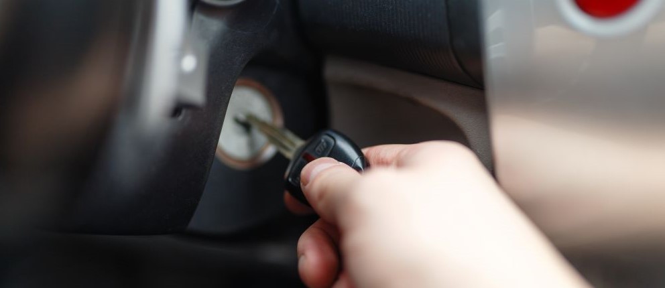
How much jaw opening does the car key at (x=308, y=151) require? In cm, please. Around 2.9 centimeters.
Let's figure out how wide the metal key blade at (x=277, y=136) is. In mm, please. Around 9 millimeters.
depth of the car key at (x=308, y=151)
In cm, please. Around 35.0 centimeters.
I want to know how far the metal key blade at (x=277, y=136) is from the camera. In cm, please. Around 39.2 centimeters.
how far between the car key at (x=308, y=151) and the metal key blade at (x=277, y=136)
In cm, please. Around 4.6 centimeters.
